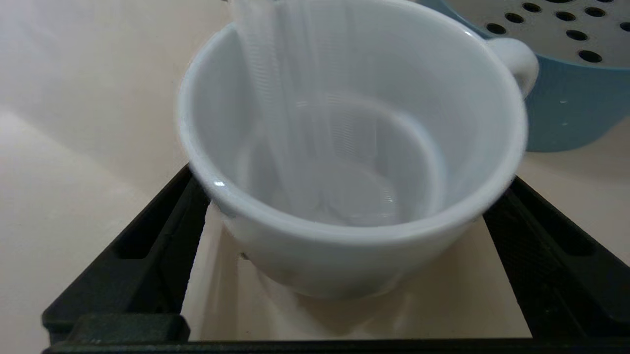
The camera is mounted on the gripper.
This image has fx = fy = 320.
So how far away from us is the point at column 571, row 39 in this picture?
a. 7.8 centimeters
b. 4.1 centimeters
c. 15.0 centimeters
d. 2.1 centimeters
c. 15.0 centimeters
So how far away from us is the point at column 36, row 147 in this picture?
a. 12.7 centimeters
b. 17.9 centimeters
b. 17.9 centimeters
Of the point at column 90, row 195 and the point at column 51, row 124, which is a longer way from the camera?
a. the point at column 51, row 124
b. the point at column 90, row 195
a. the point at column 51, row 124
